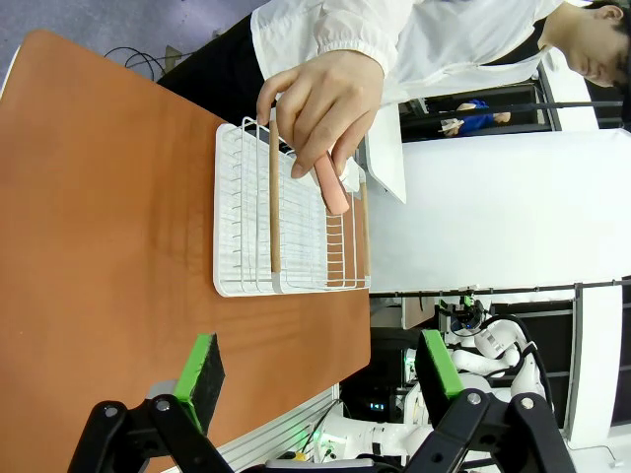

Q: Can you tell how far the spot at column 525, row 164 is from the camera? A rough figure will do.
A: 66 inches
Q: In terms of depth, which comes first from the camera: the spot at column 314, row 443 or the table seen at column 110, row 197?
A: the table seen at column 110, row 197
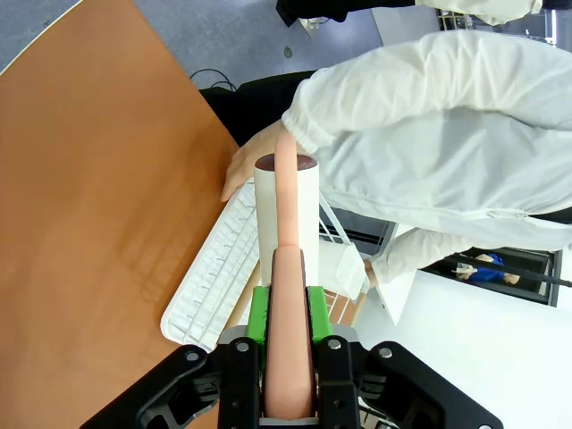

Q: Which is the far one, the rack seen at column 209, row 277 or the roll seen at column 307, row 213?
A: the rack
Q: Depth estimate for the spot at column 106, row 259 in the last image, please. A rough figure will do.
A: 15 inches
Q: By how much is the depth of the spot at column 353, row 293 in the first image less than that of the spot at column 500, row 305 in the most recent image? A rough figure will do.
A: 14 inches
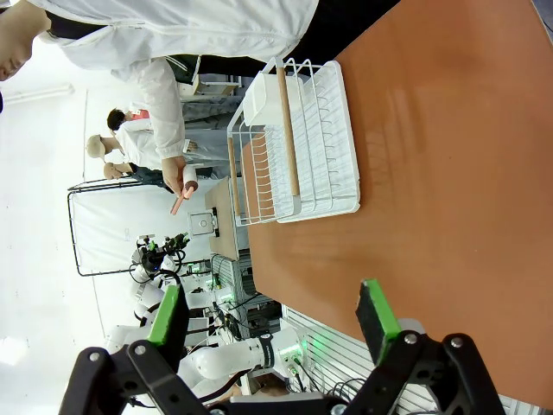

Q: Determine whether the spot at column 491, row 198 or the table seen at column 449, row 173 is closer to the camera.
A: the spot at column 491, row 198
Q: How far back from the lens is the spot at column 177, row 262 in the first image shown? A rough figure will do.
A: 20 inches
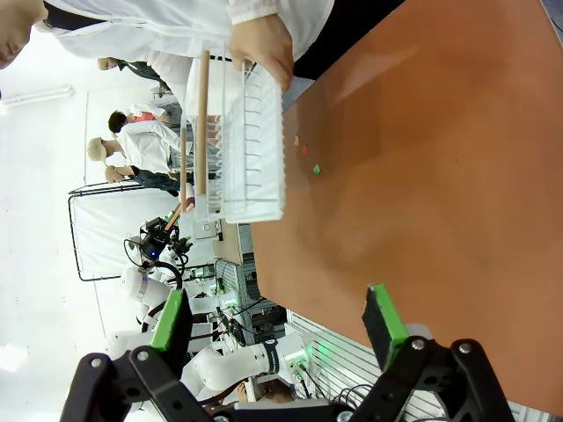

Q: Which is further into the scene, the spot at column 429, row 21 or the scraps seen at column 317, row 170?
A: the scraps seen at column 317, row 170
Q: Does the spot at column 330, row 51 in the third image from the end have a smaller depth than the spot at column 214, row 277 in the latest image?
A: yes
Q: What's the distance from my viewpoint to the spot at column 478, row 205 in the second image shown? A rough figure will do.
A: 18 inches
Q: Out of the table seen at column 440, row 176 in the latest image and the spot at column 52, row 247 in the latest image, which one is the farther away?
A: the spot at column 52, row 247 in the latest image
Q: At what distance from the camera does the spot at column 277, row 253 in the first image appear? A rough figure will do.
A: 20 inches
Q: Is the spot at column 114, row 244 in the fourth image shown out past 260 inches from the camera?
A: no
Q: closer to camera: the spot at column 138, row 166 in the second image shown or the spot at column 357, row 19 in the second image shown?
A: the spot at column 138, row 166 in the second image shown
